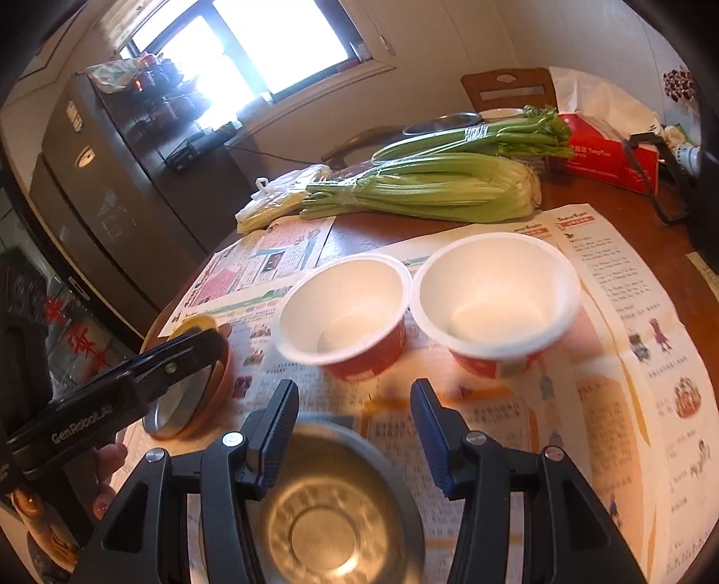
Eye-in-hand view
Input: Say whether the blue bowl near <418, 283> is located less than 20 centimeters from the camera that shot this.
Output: Can't see any blue bowl
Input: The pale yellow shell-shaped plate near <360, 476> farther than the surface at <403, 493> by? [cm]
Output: No pale yellow shell-shaped plate in view
Input: Distance from camera: which is greater, the surface at <223, 396> or the surface at <517, 418>?
Output: surface at <223, 396>
Input: How far is the plain steel bowl near <333, 517> from me, looking through this camera? [cm]
Output: 13.9
Input: Estimate how far from the lens the surface at <206, 163> is. [cm]
Output: 97.5
